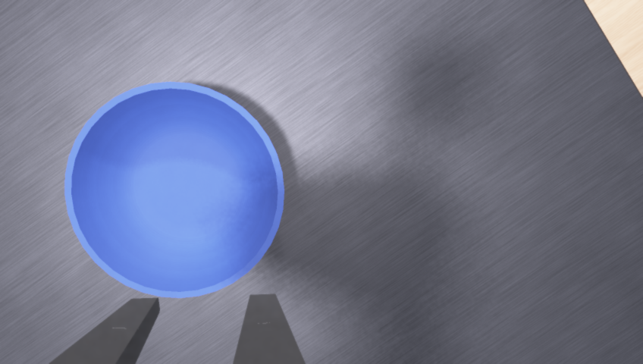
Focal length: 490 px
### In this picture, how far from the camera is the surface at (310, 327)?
26.5 centimetres

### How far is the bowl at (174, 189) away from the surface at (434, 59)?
14.9 centimetres

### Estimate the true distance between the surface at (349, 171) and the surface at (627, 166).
14.7 centimetres

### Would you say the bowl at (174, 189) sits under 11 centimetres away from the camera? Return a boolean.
False

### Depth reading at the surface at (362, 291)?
26.4 centimetres

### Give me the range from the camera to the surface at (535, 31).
25.0 centimetres

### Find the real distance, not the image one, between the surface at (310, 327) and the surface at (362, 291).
3.4 centimetres

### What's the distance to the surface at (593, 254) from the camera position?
26.4 centimetres

